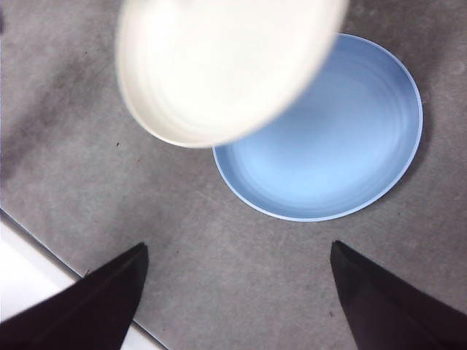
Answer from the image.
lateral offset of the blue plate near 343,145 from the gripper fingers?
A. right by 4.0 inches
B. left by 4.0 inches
A

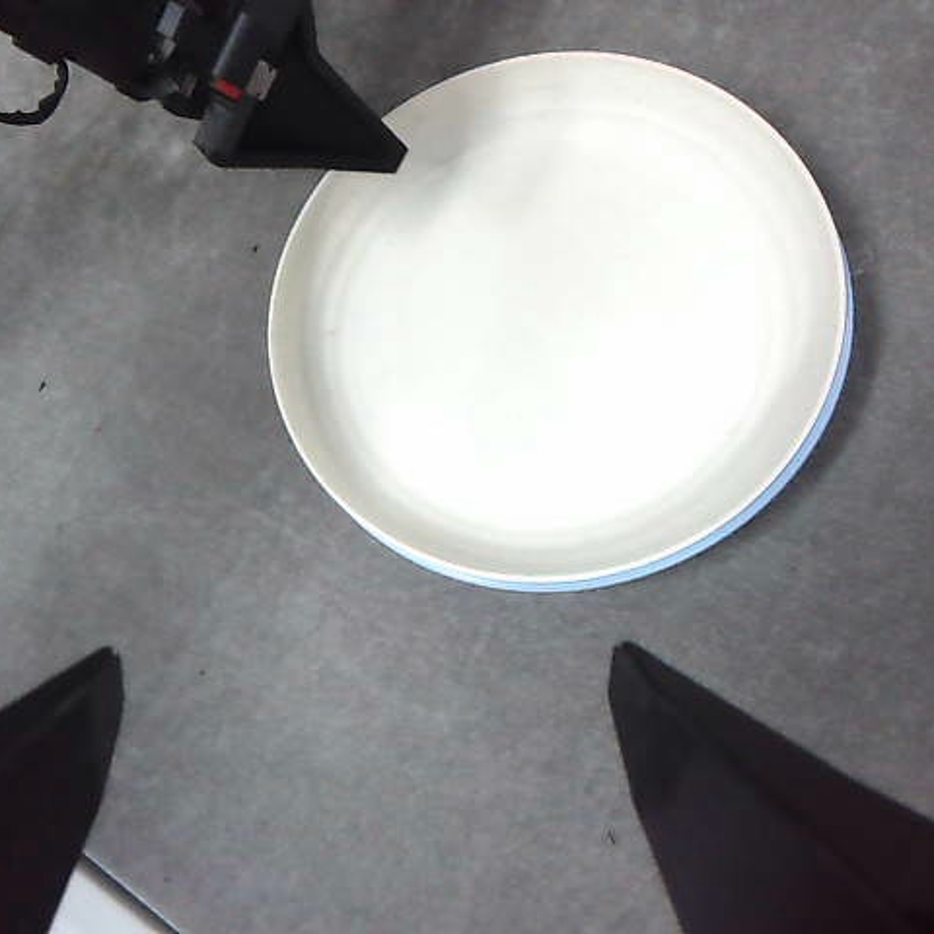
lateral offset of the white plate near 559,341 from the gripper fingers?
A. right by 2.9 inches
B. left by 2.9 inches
A

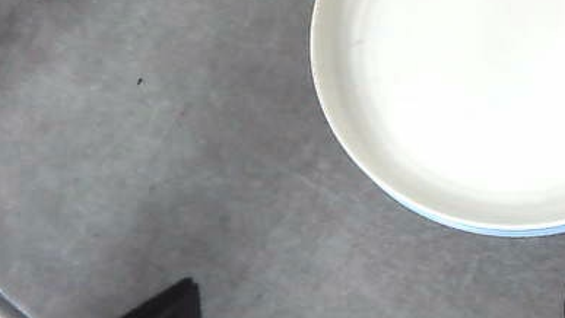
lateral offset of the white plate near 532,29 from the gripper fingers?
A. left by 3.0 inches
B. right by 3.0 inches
B

